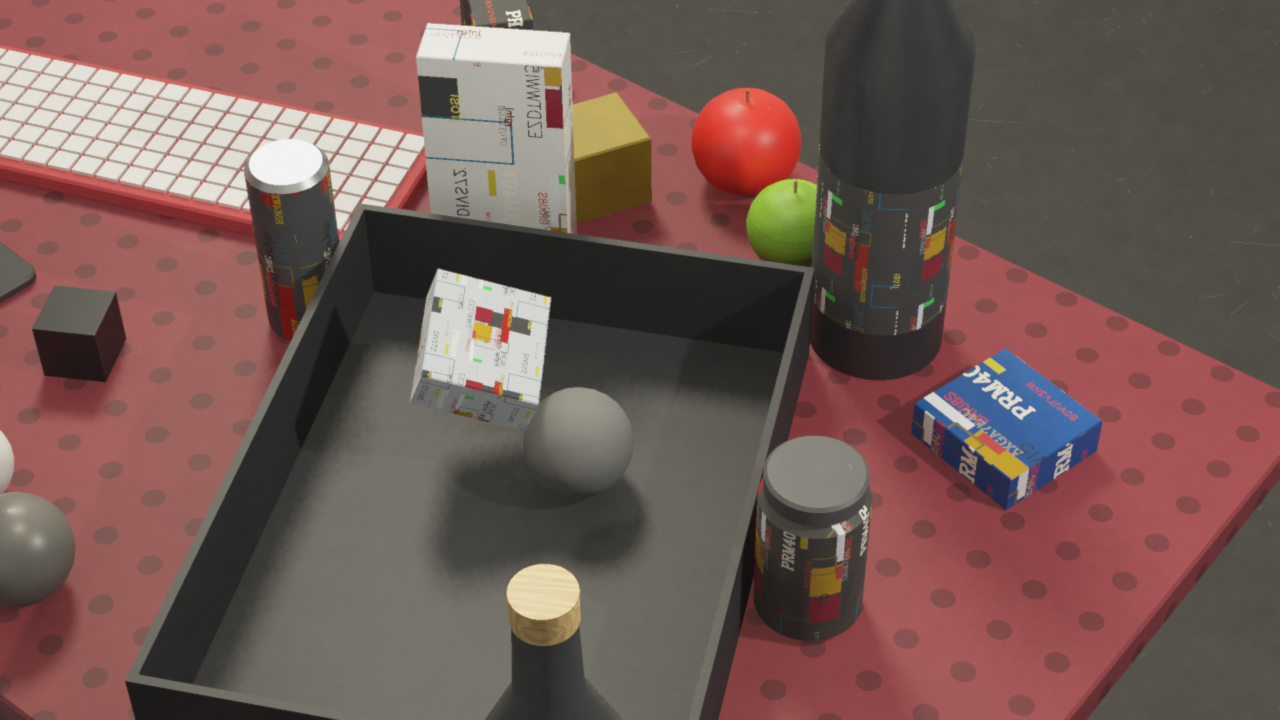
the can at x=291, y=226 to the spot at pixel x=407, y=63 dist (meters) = 0.3
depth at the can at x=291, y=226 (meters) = 1.4
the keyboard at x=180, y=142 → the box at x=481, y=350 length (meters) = 0.4
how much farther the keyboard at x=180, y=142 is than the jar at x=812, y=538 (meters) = 0.4
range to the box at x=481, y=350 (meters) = 1.3
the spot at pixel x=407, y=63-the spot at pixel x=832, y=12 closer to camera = spot at pixel x=407, y=63
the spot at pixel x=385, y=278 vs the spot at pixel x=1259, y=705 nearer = spot at pixel x=385, y=278
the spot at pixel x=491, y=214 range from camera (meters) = 1.5
